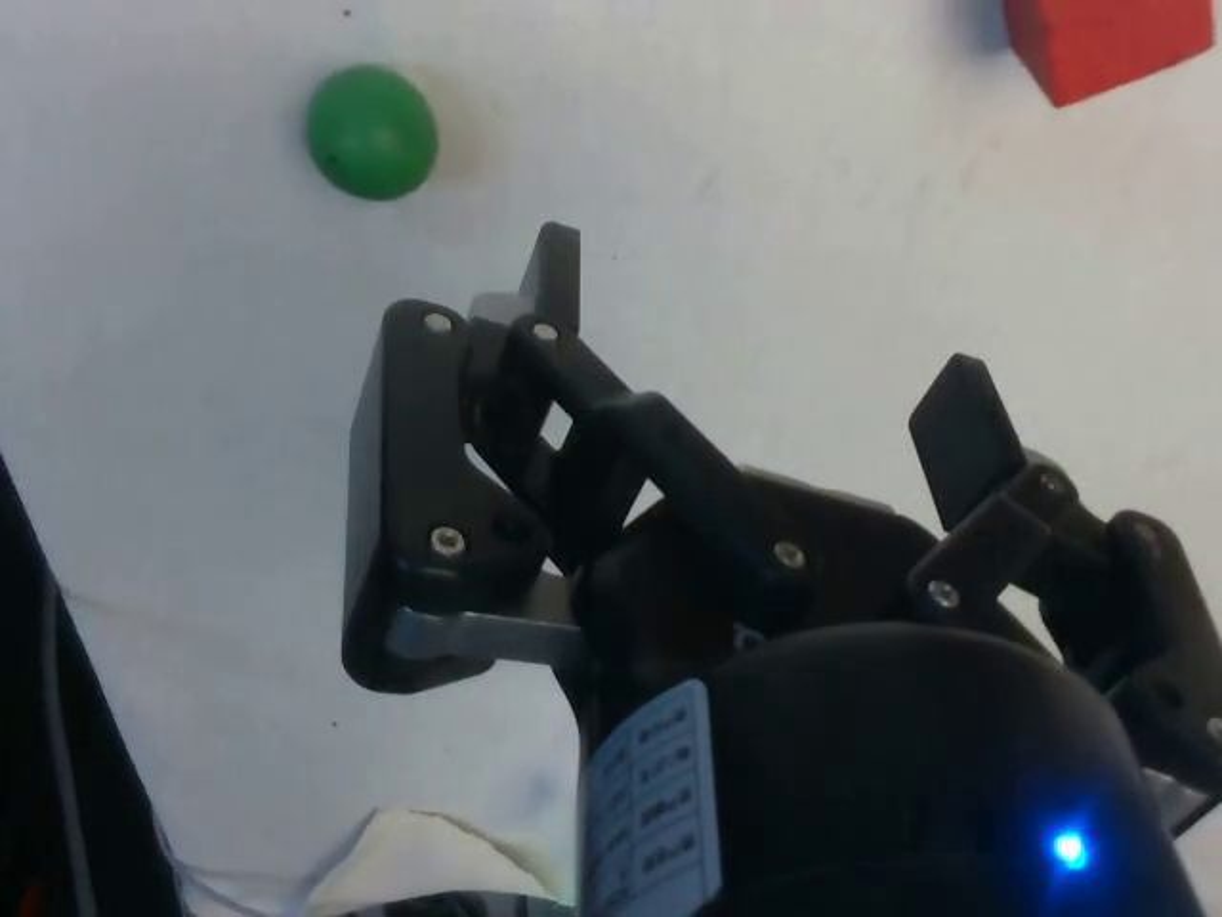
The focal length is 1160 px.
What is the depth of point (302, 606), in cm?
59.3
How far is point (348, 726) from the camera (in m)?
0.663
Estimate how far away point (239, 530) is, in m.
0.555
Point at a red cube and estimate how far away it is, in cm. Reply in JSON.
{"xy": [1104, 44], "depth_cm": 35.5}
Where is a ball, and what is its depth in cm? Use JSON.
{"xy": [373, 128], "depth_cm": 38.0}
